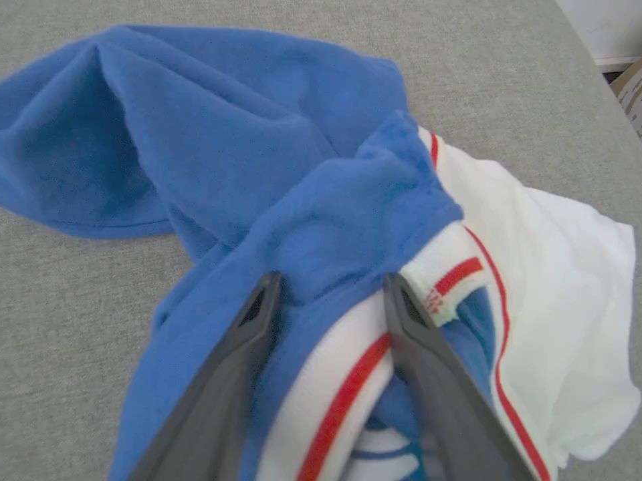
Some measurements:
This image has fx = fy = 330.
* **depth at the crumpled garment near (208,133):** 12.2 cm
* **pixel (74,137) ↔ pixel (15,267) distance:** 6.1 cm
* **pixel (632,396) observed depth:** 12.8 cm
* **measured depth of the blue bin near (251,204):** not in view
